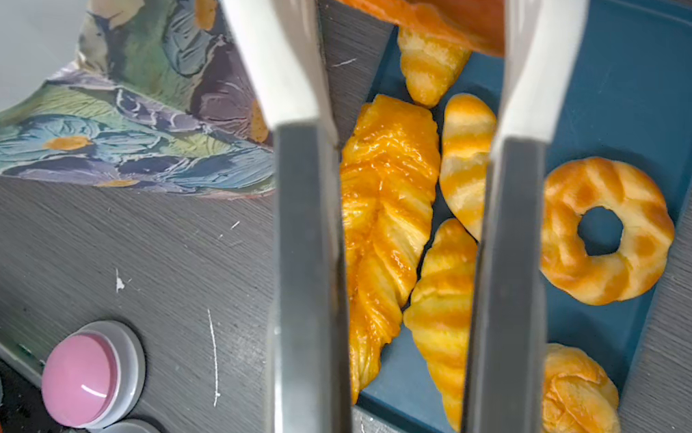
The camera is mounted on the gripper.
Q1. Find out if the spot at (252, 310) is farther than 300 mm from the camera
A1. yes

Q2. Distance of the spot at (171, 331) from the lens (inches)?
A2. 18.1

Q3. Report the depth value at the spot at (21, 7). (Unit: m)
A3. 0.284

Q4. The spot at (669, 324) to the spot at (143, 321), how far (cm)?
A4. 45.5

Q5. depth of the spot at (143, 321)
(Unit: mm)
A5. 470

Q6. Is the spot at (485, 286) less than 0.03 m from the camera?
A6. no

